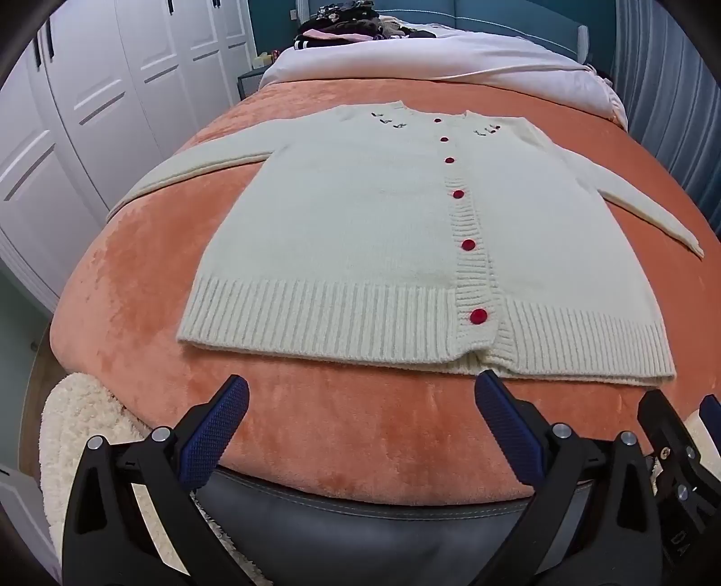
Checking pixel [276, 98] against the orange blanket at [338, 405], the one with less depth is the orange blanket at [338, 405].
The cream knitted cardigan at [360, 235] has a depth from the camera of 25 centimetres.
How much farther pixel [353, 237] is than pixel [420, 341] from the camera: 7 centimetres.
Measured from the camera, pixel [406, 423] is 17 centimetres away.
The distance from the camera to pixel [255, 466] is 15 centimetres.
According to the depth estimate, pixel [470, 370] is 18 centimetres from the camera.
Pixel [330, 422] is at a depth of 17 centimetres.
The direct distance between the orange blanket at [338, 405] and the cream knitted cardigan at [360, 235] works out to 15 centimetres.
